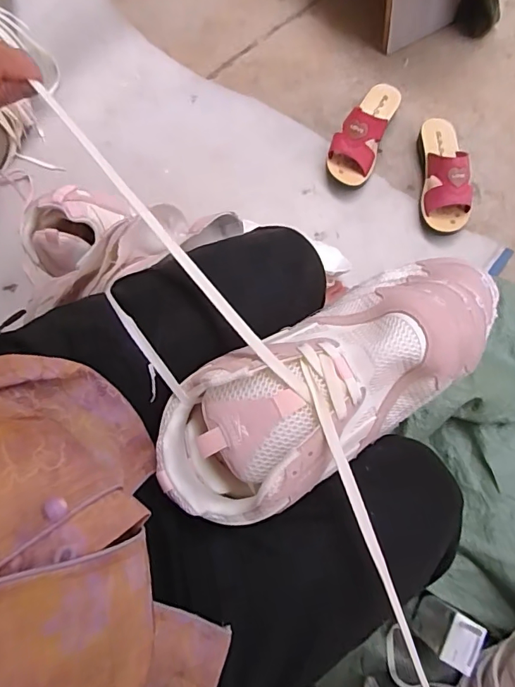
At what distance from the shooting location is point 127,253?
0.516 meters

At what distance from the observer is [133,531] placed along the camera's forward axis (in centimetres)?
24.2

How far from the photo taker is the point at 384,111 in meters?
0.886

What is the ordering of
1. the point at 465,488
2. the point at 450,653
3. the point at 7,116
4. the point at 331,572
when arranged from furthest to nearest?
1. the point at 7,116
2. the point at 465,488
3. the point at 450,653
4. the point at 331,572

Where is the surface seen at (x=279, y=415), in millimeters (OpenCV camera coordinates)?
(16, 50, 328)

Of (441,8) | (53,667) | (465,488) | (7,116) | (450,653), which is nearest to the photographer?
(53,667)

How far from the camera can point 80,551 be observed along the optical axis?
219 mm

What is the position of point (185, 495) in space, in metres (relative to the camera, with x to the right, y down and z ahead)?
(-0.052, 0.109, 0.336)

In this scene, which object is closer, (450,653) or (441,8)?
(450,653)

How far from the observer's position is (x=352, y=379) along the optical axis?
1.088 feet

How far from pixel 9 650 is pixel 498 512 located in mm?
673

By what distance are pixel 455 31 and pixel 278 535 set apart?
105.8 centimetres

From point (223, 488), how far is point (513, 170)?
83.5cm

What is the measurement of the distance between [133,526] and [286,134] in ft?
2.778

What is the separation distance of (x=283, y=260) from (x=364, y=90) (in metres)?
0.710

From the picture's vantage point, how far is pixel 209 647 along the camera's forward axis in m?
0.306

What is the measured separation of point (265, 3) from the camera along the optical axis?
100.2 cm

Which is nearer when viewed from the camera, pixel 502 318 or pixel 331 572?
pixel 331 572

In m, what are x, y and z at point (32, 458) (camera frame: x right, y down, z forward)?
(-0.110, 0.057, 0.231)

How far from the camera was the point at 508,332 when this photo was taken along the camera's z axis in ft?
2.455

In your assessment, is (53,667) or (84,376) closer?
(53,667)

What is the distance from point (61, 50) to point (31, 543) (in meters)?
1.063

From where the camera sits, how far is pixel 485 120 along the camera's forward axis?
909 mm
